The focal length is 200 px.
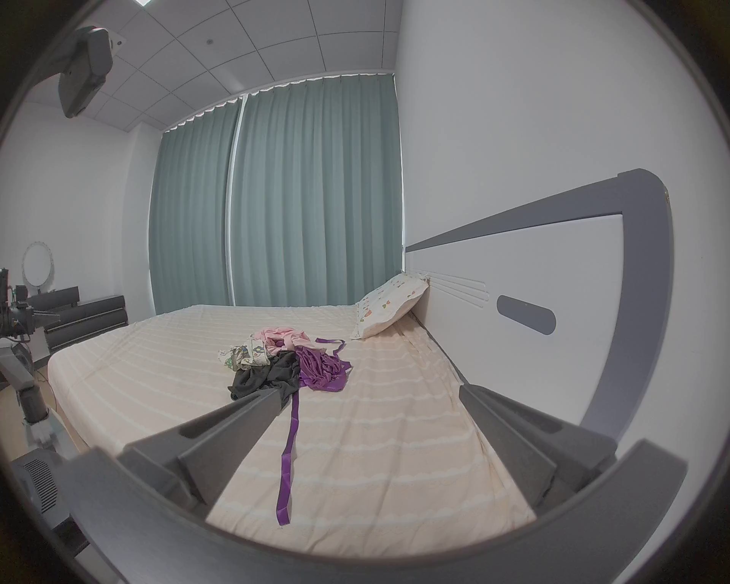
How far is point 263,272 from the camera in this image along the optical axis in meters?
1.871

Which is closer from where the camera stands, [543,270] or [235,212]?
[543,270]

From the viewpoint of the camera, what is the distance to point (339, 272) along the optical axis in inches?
73.12

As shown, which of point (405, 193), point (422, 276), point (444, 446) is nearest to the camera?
point (444, 446)

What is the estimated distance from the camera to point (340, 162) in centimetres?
167.6

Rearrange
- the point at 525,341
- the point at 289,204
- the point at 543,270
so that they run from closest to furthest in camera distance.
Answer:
the point at 543,270 → the point at 525,341 → the point at 289,204

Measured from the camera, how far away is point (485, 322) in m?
0.415

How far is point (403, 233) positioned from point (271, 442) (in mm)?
1750

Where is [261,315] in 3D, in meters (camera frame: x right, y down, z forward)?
(-0.725, 0.166, 1.290)

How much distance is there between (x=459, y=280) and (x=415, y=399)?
367 millimetres

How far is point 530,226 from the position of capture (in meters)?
0.261

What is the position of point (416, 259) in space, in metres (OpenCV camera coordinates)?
(0.299, -0.188, 1.110)

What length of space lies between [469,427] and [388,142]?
84.55 inches

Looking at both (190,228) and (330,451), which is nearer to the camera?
(330,451)

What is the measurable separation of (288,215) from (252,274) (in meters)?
0.715

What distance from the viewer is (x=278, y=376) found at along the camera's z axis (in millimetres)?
527

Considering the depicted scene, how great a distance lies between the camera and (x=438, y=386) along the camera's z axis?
51.1 cm

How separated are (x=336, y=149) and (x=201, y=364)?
1.994m

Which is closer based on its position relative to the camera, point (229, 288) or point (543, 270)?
point (543, 270)

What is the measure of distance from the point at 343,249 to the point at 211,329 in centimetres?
126.4

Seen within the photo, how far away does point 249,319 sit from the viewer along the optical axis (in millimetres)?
1202

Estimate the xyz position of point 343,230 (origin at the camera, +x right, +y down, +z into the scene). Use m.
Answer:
(-0.198, -0.578, 1.790)

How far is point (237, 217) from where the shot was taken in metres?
1.782
